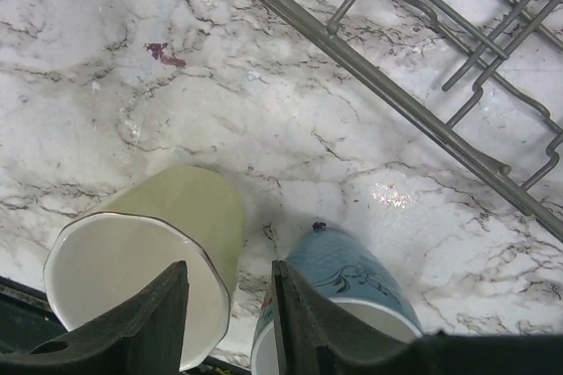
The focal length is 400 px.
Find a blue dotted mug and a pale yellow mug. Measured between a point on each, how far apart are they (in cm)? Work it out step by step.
Blue dotted mug: pixel (342, 271), depth: about 18.6 cm
Pale yellow mug: pixel (184, 214), depth: about 16.7 cm
Difference across the image: about 7.6 cm
Depth difference = 18.6 - 16.7 = 1.9 cm
Straight-line distance = sqrt(difference across the image^2 + depth difference^2) = sqrt(7.6^2 + 1.9^2) = 7.8 cm
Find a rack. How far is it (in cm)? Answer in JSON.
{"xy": [483, 53], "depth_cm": 21.3}
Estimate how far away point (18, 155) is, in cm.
27.7
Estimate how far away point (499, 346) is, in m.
0.03
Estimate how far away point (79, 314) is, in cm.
18.4
